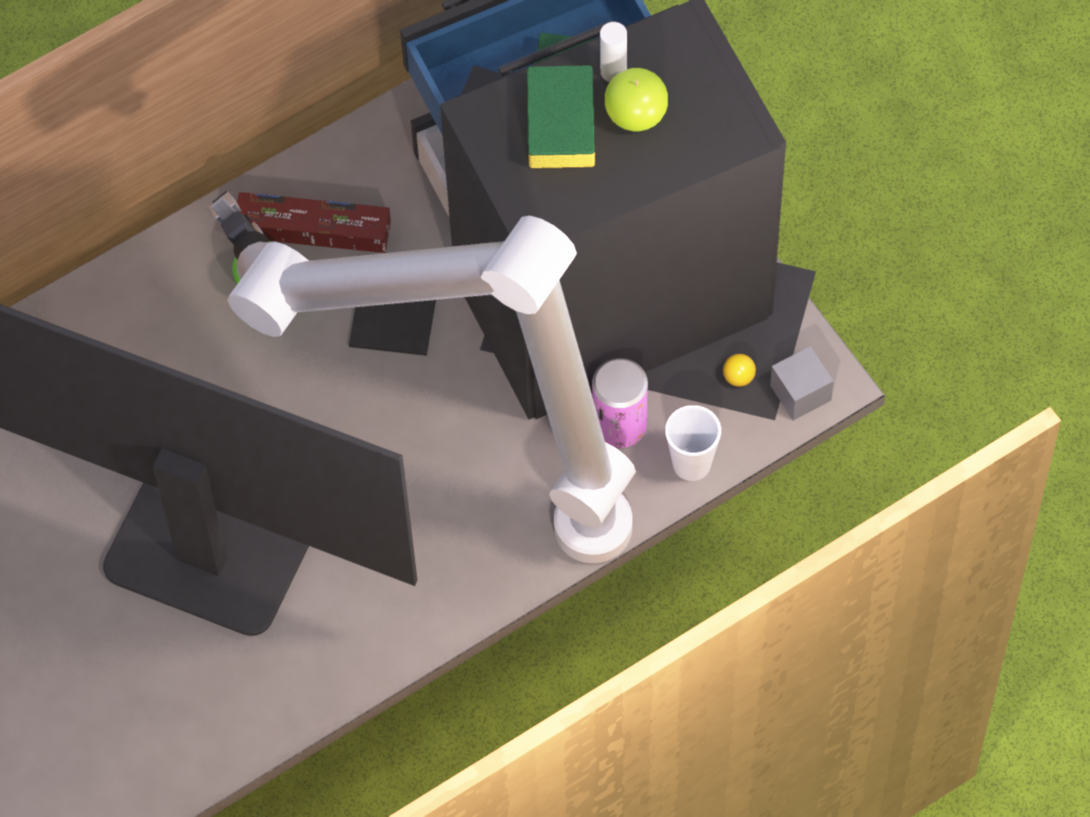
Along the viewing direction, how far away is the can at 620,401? 4.60 m.
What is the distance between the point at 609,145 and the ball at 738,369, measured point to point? 0.43 m.
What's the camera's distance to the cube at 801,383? 4.68 m.
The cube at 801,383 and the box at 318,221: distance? 0.64 m.
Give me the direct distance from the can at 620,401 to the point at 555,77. 0.43 m.
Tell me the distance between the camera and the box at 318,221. 4.81 m.
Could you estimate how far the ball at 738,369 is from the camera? 4.71 m.
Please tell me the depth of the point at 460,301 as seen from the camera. 4.80 m.
